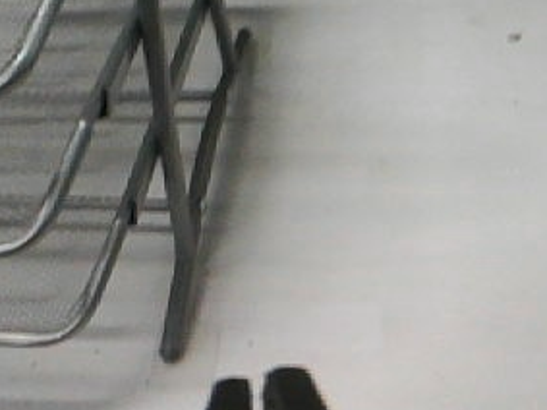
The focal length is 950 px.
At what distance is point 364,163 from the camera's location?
52.7 centimetres

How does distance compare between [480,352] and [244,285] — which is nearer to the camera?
[480,352]

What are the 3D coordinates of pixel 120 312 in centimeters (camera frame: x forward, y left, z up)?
(46.1, 7.4, -5.2)

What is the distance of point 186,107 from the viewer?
574 mm

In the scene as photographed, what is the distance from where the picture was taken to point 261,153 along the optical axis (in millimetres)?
541

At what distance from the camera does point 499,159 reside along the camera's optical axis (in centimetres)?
52.0

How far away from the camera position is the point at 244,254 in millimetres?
483

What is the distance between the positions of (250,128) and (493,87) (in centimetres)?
14.6

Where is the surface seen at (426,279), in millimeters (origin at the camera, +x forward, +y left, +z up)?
(459, -73, -36)

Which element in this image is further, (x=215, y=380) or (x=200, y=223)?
(x=200, y=223)

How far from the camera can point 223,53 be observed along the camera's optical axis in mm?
575

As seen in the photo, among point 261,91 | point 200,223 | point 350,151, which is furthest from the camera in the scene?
point 261,91

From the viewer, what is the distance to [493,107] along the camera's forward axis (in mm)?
553

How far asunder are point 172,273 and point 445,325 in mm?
137

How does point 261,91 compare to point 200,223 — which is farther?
point 261,91

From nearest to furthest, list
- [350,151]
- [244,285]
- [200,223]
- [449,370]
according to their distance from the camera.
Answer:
1. [449,370]
2. [244,285]
3. [200,223]
4. [350,151]

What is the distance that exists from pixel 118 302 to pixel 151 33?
0.135m

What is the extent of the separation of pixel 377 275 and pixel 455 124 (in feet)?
0.411

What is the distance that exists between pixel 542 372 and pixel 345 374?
0.275 feet

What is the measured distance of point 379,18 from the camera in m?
0.637

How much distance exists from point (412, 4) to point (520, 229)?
225 millimetres

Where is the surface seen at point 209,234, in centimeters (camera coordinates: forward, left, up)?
(49.7, 3.3, -1.6)

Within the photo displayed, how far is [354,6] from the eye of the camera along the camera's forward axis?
650 mm
